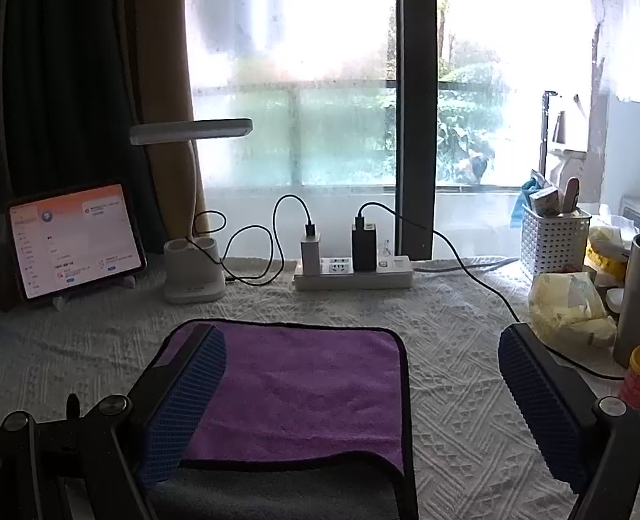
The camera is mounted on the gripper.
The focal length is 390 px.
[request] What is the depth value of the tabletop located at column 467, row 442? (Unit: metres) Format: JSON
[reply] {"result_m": 0.309}
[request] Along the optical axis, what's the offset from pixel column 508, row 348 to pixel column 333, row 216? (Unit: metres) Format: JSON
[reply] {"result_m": 0.717}
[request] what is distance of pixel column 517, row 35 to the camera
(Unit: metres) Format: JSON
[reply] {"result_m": 0.607}
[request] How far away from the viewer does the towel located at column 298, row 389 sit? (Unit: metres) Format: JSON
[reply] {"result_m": 0.397}
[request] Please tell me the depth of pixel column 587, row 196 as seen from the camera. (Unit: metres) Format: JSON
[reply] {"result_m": 0.753}
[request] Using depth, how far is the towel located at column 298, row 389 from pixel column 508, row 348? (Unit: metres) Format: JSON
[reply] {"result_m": 0.324}
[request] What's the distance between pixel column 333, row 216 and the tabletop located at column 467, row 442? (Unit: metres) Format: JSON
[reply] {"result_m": 0.584}
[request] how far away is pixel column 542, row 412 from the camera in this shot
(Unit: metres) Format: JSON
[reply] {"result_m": 0.079}
